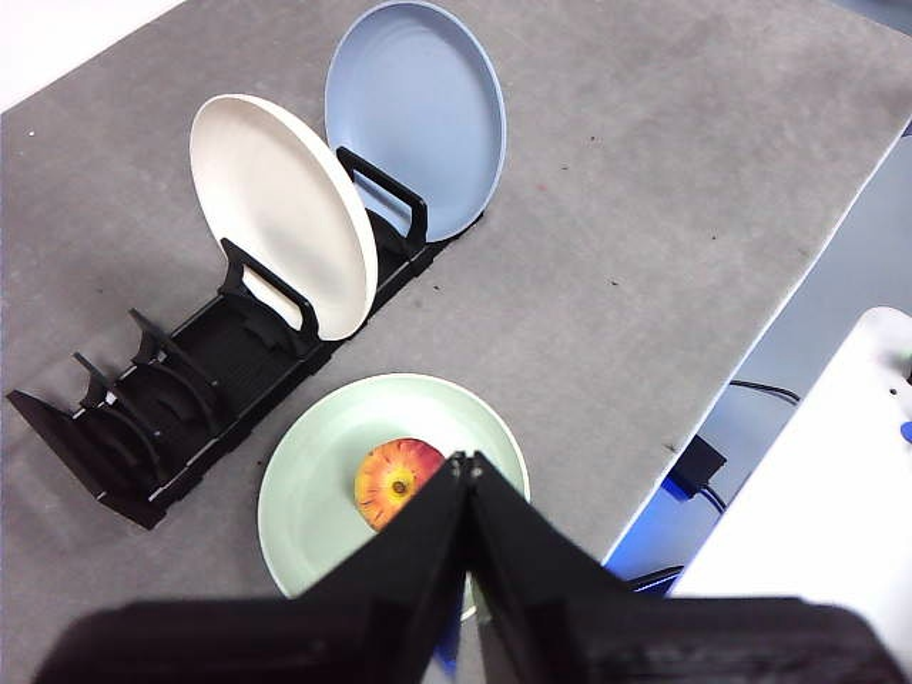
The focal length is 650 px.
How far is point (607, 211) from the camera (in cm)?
63.4
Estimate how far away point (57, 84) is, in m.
0.730
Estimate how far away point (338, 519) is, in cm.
49.2
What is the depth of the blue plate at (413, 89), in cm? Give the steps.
Actual span ~ 18.9 cm
Edge pixels: (344, 35), (497, 180)
Span in pixels = sqrt((497 - 344)**2 + (180 - 35)**2) = 211 px
Depth = focal length * actual span / span in pixels = 650 * 18.9 / 211 = 58.2 cm
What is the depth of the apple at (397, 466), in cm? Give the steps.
Actual span ~ 6.1 cm
Edge pixels: (358, 508), (422, 441)
Span in pixels = sqrt((422 - 358)**2 + (508 - 441)**2) = 93 px
Depth = focal length * actual span / span in pixels = 650 * 6.1 / 93 = 42.6 cm
